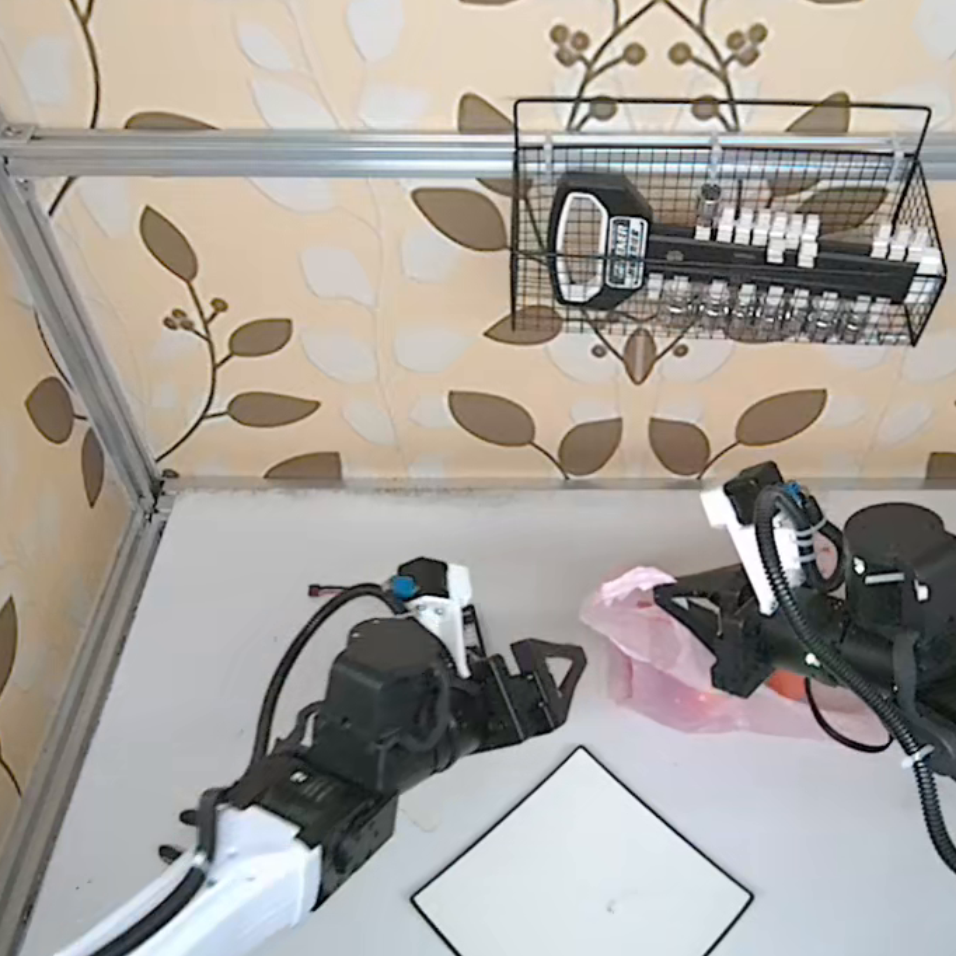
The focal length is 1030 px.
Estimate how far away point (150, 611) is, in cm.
113.8
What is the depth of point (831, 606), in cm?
66.4
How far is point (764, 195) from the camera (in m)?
0.97
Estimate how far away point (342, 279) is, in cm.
105.6
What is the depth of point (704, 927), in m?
0.88
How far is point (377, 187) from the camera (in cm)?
98.1
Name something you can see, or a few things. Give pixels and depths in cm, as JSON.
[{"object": "black wire back basket", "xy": [649, 223], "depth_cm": 84.0}]
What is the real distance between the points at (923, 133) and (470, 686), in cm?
62.4
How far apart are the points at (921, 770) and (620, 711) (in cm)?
47.1
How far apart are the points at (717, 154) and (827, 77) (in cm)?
11.2
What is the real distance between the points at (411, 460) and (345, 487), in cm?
8.7
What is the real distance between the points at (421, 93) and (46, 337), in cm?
47.7
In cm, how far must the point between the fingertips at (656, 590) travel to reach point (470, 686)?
15.3
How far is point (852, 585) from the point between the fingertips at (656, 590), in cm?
18.5
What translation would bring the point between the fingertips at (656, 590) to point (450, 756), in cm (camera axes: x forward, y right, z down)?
-5.7, -14.5, 11.3
